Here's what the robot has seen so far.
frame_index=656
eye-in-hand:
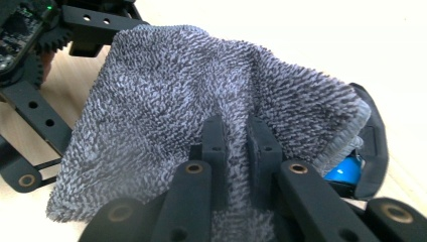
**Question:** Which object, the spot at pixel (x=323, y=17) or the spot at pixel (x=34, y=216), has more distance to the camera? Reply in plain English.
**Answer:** The spot at pixel (x=323, y=17) is deeper.

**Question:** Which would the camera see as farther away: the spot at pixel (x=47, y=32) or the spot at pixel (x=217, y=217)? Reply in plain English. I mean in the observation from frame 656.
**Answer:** The spot at pixel (x=47, y=32), it's more distant.

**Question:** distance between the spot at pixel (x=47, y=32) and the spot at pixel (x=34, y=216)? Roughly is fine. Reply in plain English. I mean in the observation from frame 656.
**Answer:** Approximately 116 millimeters.

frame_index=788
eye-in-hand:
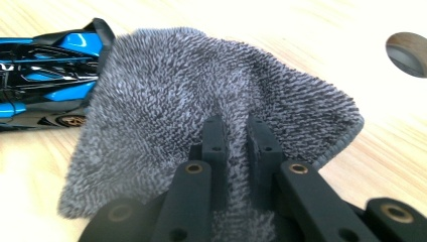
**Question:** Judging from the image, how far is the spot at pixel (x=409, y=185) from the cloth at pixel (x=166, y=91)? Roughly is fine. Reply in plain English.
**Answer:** The distance is about 174 millimeters.

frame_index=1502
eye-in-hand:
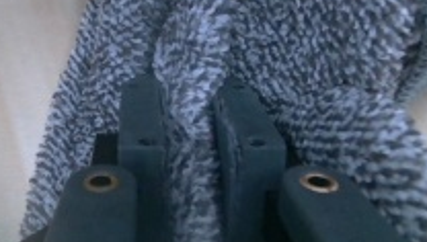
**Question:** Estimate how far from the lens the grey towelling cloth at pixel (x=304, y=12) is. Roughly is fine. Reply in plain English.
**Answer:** Approximately 97 millimeters.

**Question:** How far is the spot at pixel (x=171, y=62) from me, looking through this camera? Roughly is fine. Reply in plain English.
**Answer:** It's roughly 101 millimeters from the lens.

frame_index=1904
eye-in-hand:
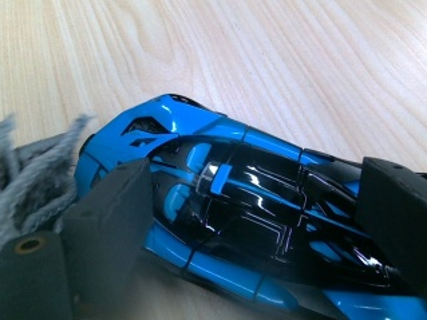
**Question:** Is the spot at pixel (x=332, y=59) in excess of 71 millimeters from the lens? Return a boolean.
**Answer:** true

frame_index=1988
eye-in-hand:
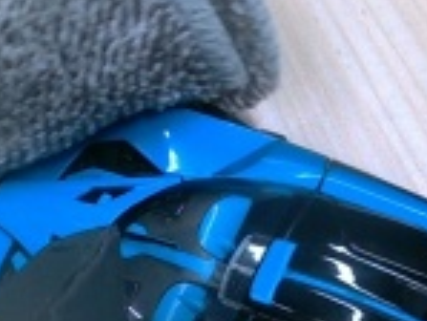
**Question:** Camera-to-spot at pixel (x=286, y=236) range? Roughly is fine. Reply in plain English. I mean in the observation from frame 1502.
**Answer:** About 73 millimeters.

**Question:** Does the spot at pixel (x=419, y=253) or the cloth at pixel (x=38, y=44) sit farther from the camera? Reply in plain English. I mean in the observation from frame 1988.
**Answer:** The cloth at pixel (x=38, y=44) sits farther back.

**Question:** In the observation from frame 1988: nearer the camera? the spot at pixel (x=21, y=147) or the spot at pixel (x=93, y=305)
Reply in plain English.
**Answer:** It looks like the spot at pixel (x=93, y=305) is nearer.

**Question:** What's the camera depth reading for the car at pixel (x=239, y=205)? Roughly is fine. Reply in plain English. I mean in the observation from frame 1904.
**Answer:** Approximately 87 millimeters.

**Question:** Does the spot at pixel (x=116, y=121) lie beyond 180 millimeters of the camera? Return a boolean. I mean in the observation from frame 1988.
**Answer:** false

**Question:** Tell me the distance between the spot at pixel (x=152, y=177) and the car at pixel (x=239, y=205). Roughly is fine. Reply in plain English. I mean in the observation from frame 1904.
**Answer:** roughly 32 millimeters

